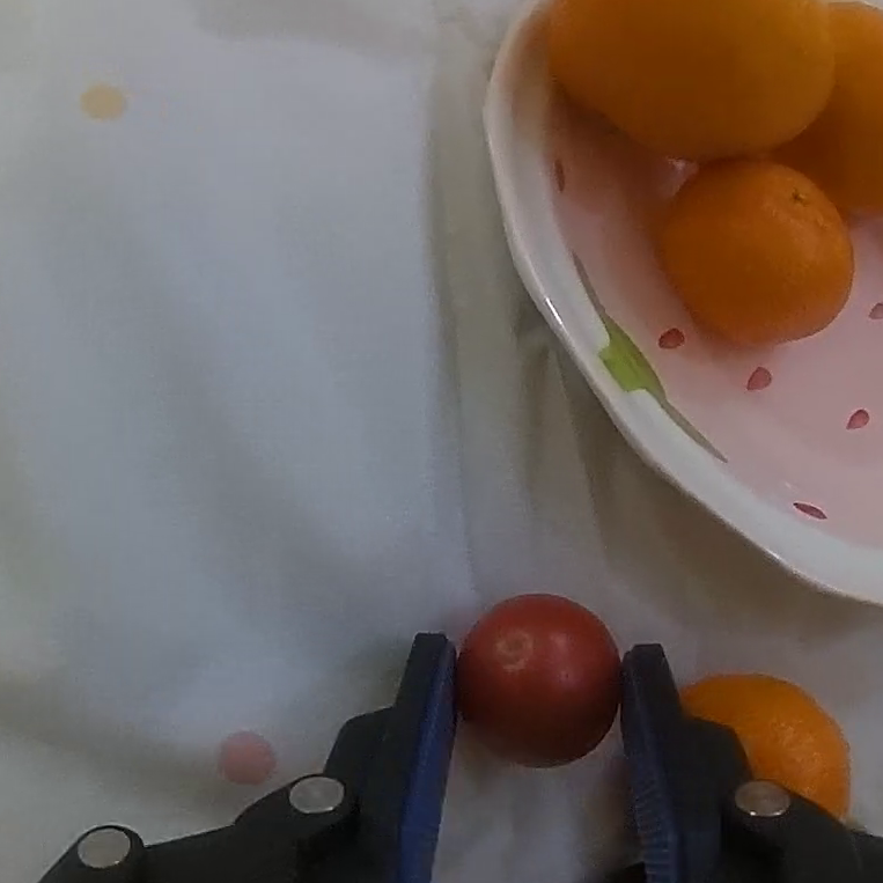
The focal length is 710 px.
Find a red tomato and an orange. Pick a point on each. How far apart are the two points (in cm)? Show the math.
Red tomato: pixel (541, 668), depth ≈ 11.1 cm
Orange: pixel (689, 30), depth ≈ 11.2 cm
Gap across the image ≈ 11.8 cm
Depth gap = 11.2 - 11.1 = 0.1 cm
Total distance = √(gap across the image² + depth gap²) = √(11.8² + 0.1²) = 11.8 cm
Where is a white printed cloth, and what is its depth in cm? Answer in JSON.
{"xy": [141, 380], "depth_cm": 10.8}
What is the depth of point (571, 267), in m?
0.134
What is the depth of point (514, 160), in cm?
13.0
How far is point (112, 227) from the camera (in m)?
0.107
